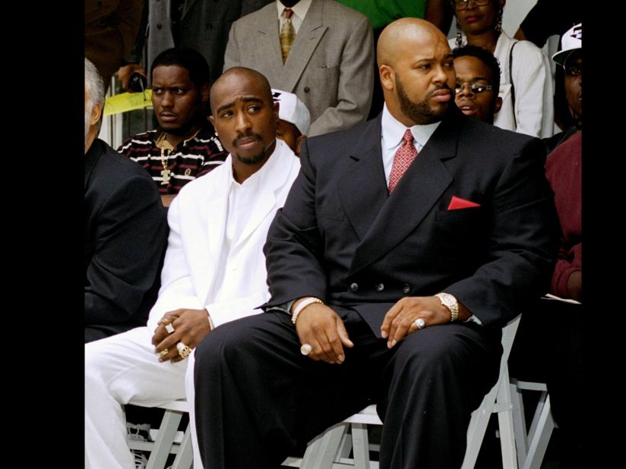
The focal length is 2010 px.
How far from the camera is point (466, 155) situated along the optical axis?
6.64 meters

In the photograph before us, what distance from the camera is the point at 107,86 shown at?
36.3 ft

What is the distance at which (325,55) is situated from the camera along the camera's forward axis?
992 cm

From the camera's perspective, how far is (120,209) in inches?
295

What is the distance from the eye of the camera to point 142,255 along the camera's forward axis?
7.69 m

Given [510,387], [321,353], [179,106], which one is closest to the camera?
[321,353]

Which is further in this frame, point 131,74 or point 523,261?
point 131,74

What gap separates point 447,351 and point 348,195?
1.22 meters

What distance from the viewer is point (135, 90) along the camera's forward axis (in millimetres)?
11018

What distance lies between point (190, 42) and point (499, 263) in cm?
509

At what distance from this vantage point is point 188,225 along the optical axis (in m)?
7.97

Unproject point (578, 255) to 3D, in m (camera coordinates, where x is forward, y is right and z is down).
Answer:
(7.24, 0.96, 0.08)

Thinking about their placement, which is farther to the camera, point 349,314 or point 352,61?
point 352,61

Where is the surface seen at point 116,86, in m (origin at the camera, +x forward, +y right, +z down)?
(11.99, -1.17, -0.88)

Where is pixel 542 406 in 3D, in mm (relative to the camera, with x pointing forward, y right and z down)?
(8163, 933, 698)

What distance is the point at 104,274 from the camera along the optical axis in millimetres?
7375

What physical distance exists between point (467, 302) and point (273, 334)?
0.68 metres

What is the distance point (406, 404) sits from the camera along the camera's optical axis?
562 cm

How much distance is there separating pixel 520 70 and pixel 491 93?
24.9 inches

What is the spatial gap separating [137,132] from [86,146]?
4072mm

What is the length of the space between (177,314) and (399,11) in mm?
3663

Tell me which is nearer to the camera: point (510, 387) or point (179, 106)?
point (510, 387)

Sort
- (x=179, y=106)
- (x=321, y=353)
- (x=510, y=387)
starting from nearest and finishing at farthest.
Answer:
(x=321, y=353), (x=510, y=387), (x=179, y=106)
